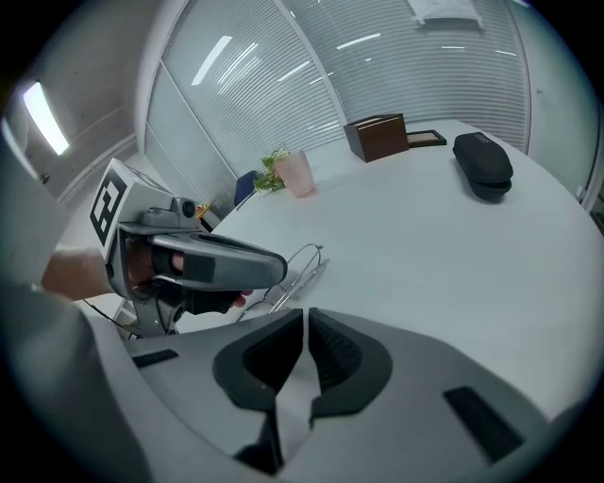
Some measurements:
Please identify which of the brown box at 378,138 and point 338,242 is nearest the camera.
point 338,242
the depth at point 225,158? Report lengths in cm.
112.2 cm
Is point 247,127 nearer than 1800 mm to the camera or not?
yep
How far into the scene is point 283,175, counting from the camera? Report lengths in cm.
30.4 cm
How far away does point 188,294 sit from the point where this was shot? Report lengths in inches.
4.8 in
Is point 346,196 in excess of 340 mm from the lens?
nope
